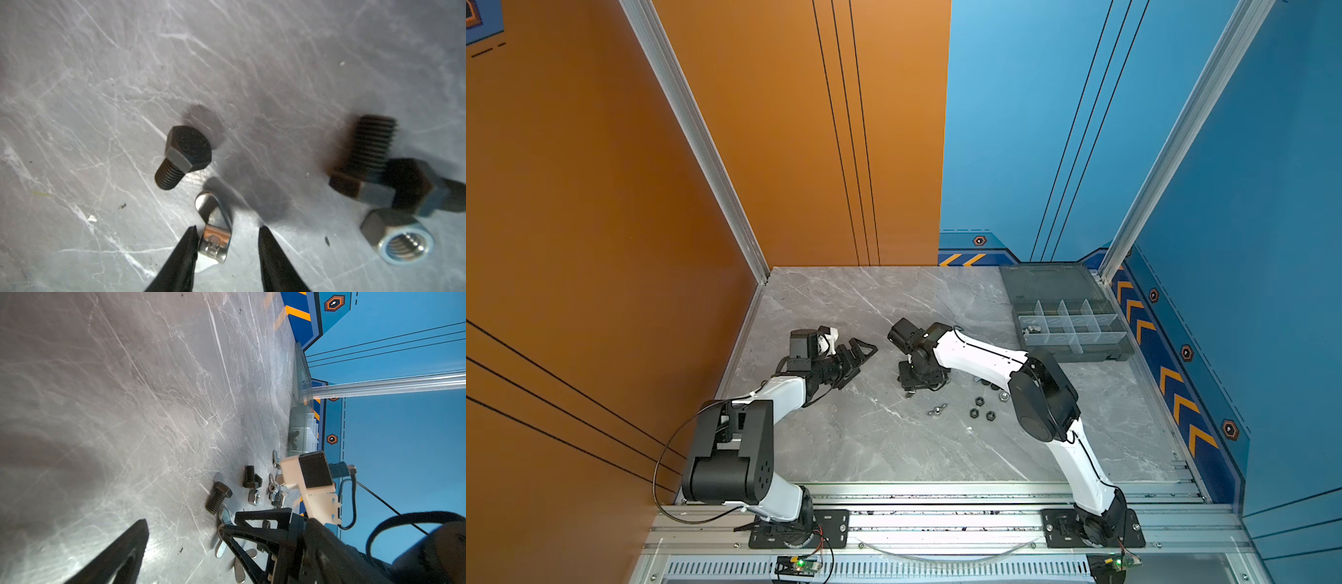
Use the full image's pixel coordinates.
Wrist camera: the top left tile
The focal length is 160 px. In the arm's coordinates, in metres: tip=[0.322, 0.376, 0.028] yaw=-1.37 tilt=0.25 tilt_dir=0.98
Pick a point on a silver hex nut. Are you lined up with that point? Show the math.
Silver hex nut: pixel (397, 236)
Spot straight below the gripper: (226, 235)
Error right in the picture ≈ 0.085 m
Error up in the picture ≈ 0.011 m
Picture right, in the arm's axes = (cos(yaw), sin(yaw)) = (cos(-1.37), sin(-1.37)) = (0.199, -0.980)
Picture up, in the arm's axes = (-sin(yaw), cos(yaw)) = (0.980, 0.199)
Move = error right × picture right + error up × picture up = 0.085 × (0.199, -0.980) + 0.011 × (0.980, 0.199) = (0.028, -0.081) m
Goal = tip + move = (0.322, 0.376) + (0.028, -0.081) = (0.350, 0.295) m
Distance to move = √(0.028² + (-0.081)²) = 0.086 m
Lined up (within 0.02 m)? 0.086 ≥ 0.02, so no
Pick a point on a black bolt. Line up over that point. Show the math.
Black bolt: pixel (183, 156)
Spot straight below the gripper: (226, 235)
Error right in the picture ≈ -0.017 m
Error up in the picture ≈ 0.049 m
Picture right, in the arm's axes = (cos(yaw), sin(yaw)) = (cos(-1.37), sin(-1.37)) = (0.199, -0.980)
Picture up, in the arm's axes = (-sin(yaw), cos(yaw)) = (0.980, 0.199)
Move = error right × picture right + error up × picture up = -0.017 × (0.199, -0.980) + 0.049 × (0.980, 0.199) = (0.045, 0.026) m
Goal = tip + move = (0.322, 0.376) + (0.045, 0.026) = (0.367, 0.402) m
Distance to move = √(0.045² + 0.026²) = 0.052 m
Already lined up (within 0.02 m)? 0.052 ≥ 0.02, so no
